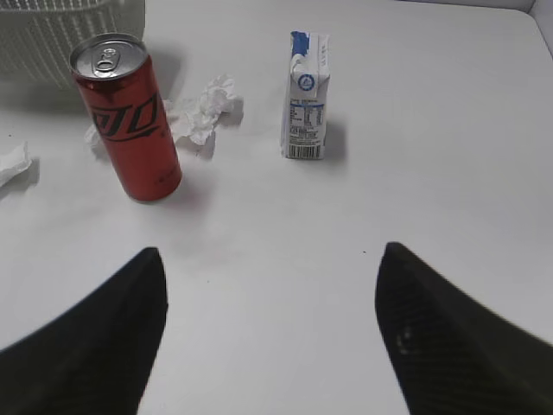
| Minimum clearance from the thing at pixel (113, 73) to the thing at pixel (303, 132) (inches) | 3.9 |
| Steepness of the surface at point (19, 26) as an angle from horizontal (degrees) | 85 |
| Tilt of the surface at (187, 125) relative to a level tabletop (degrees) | 31 |
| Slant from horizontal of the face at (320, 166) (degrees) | 0 |
